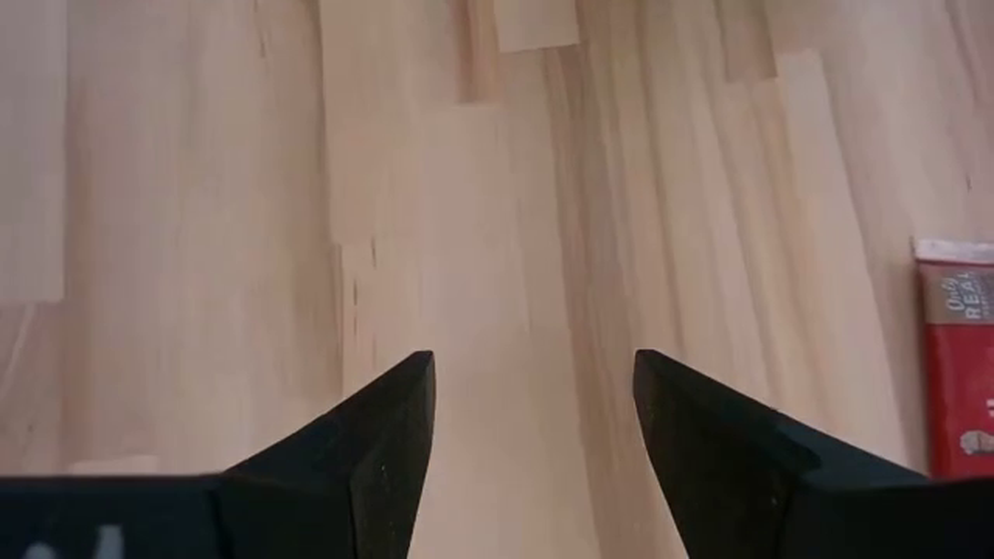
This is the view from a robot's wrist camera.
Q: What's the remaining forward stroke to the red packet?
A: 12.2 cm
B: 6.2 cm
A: A
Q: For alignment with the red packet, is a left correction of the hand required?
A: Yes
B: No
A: B
